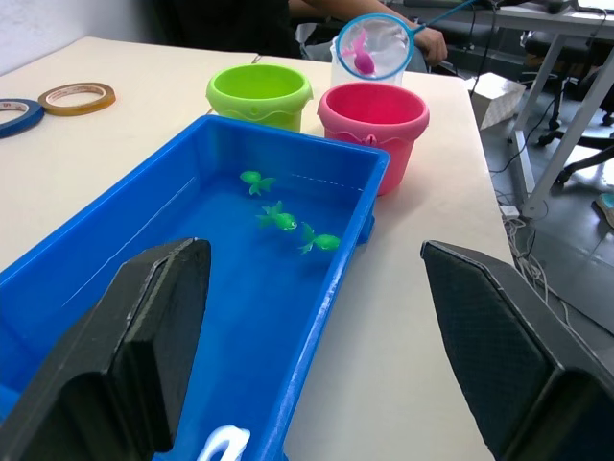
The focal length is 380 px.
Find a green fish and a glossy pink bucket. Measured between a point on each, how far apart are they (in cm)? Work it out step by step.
Green fish: at (252, 178), depth ≈ 35.9 cm
Glossy pink bucket: at (382, 115), depth ≈ 39.8 cm
Offset across the image ≈ 14.9 cm
Depth offset = 39.8 - 35.9 = 3.9 cm
Total distance = √(offset across the image² + depth offset²) = √(14.9² + 3.9²) = 15.4 cm
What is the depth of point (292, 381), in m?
0.162
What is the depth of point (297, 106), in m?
0.365
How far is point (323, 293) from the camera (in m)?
0.199
